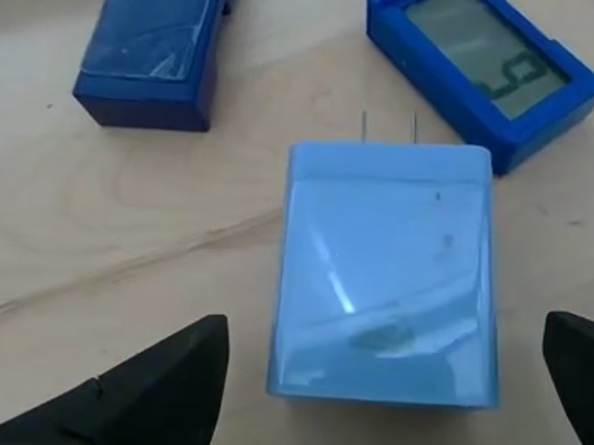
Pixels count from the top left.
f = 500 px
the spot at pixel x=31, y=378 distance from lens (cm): 13.8
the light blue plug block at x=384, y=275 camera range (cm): 10.3
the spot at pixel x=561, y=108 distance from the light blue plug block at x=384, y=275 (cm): 7.1
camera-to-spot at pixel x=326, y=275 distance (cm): 10.5
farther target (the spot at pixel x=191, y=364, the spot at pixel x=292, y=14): spot at pixel x=292, y=14
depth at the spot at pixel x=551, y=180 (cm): 13.7
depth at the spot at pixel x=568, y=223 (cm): 13.2
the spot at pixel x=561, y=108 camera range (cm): 12.8
